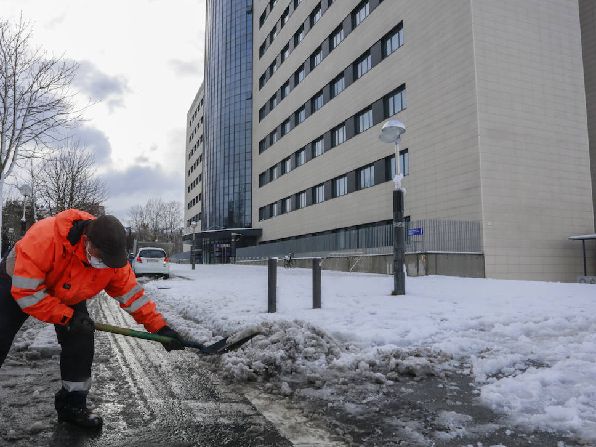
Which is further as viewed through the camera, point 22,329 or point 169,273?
point 169,273

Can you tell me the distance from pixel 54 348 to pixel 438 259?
52.4 ft

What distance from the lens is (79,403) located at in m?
2.74

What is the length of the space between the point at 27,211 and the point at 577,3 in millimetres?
39388

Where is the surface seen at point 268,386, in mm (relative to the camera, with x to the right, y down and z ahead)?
(-265, 1413, 3632)

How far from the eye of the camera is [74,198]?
24921 millimetres

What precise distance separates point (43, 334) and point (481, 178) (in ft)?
56.2

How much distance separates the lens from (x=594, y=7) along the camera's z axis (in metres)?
24.1

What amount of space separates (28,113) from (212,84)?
3786 centimetres

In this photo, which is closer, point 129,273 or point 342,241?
point 129,273

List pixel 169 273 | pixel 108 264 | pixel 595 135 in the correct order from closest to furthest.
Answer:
pixel 108 264 < pixel 169 273 < pixel 595 135

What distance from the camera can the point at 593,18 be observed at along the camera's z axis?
2412 centimetres

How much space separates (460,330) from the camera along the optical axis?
5.33 metres

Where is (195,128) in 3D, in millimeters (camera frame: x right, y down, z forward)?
(-17294, -15934, 69927)

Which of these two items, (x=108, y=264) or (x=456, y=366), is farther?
(x=456, y=366)

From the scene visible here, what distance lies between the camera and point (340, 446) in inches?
99.2

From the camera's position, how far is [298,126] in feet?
114

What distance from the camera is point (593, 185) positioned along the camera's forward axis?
23.2 metres

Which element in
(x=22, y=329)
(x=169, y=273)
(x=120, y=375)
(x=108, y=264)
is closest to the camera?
(x=108, y=264)

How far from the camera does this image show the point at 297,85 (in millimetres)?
35144

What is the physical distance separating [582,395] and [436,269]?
15.1 metres

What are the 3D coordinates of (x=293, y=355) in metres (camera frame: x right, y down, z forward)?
(-0.06, 1.36, 4.36)

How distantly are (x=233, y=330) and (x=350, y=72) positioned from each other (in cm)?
2518
